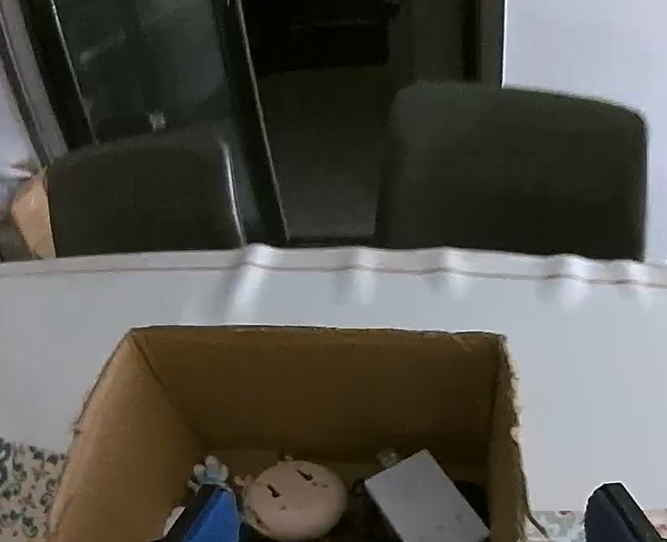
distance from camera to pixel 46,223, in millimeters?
1756 mm
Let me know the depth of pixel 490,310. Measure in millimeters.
481 mm
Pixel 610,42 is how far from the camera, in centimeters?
105.3 cm
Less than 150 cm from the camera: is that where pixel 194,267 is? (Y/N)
Y
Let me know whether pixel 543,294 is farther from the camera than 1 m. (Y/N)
N
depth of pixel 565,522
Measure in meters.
0.305 m
